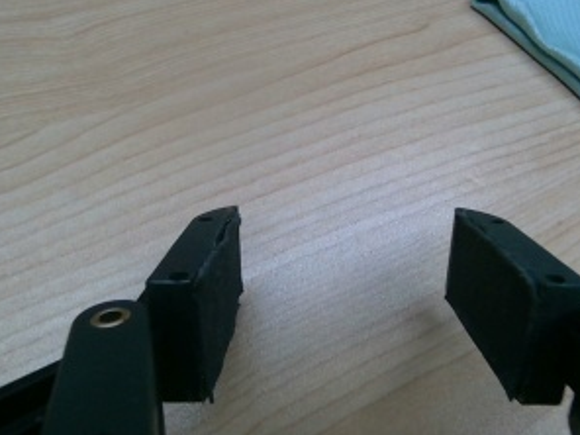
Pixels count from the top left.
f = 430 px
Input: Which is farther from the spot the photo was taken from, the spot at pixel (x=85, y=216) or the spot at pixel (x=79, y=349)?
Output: spot at pixel (x=85, y=216)
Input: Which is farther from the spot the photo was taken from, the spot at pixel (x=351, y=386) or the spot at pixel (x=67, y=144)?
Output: spot at pixel (x=67, y=144)
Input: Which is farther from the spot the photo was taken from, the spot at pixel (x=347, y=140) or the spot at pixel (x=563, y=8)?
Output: spot at pixel (x=563, y=8)
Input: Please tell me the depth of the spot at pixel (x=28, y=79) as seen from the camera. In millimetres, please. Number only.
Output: 155
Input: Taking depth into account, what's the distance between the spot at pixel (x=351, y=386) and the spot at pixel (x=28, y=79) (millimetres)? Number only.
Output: 151
